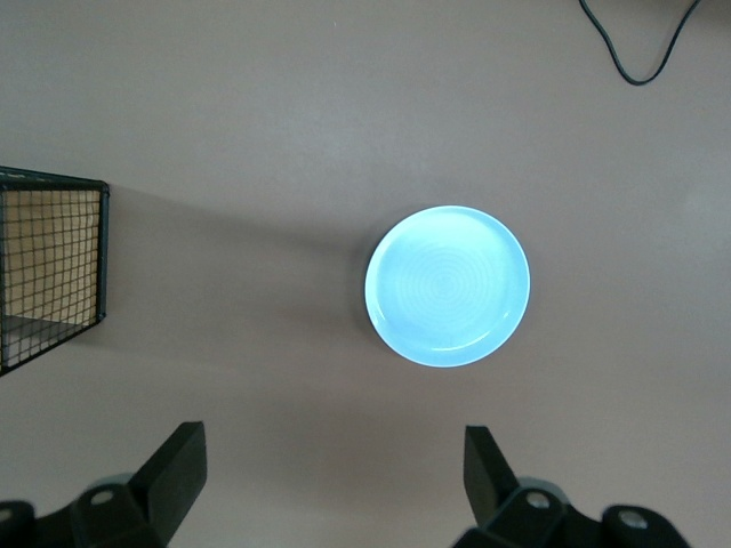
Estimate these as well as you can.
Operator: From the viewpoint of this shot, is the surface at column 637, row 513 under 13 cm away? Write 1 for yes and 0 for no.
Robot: 1
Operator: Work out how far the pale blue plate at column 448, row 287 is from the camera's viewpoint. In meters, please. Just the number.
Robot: 0.510
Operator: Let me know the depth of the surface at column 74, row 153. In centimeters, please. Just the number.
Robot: 46.4
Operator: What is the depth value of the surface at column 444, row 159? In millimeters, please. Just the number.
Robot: 481
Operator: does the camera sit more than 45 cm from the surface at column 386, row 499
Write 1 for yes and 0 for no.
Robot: 1
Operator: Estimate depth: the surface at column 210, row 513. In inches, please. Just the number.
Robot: 22.1
